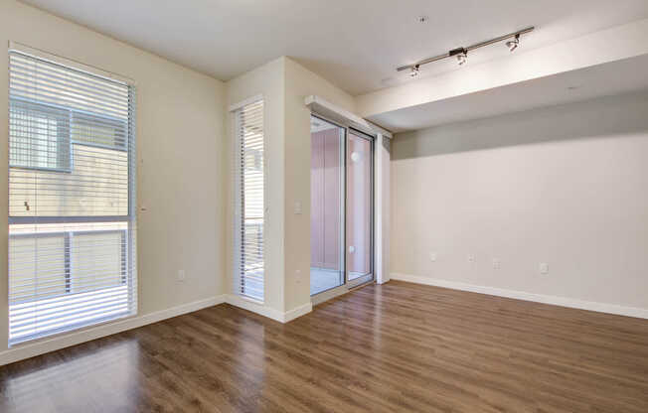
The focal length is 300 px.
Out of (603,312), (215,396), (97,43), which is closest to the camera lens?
(215,396)

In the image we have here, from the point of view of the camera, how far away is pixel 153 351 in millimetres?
2508

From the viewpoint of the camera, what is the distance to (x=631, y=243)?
3.40 meters

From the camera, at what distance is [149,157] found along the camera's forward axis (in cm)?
313

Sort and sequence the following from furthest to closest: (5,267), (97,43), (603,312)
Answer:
(603,312), (97,43), (5,267)

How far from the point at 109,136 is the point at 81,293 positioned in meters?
1.45

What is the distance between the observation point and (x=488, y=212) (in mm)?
4266

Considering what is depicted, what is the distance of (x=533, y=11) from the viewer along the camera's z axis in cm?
244

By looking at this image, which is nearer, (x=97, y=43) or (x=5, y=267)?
(x=5, y=267)

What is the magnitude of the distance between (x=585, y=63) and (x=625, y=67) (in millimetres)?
377

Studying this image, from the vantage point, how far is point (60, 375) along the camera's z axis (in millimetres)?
2162

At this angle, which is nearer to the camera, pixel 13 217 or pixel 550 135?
pixel 13 217

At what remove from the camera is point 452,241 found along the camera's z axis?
4551mm

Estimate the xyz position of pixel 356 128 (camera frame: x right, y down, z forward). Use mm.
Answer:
(472, -1139, 4414)

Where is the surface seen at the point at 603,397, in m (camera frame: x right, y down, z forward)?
(1.78, 1.22, 1.93)

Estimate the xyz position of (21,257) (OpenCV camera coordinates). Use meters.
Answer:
(-2.38, 0.40, 2.38)

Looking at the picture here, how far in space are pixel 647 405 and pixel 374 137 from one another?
4028 millimetres

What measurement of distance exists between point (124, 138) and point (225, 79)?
4.69 ft

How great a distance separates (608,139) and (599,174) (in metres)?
0.41

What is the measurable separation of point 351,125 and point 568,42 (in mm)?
2409

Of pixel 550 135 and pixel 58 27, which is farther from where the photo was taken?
pixel 550 135

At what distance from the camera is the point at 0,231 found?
228cm

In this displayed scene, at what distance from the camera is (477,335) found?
2873 millimetres
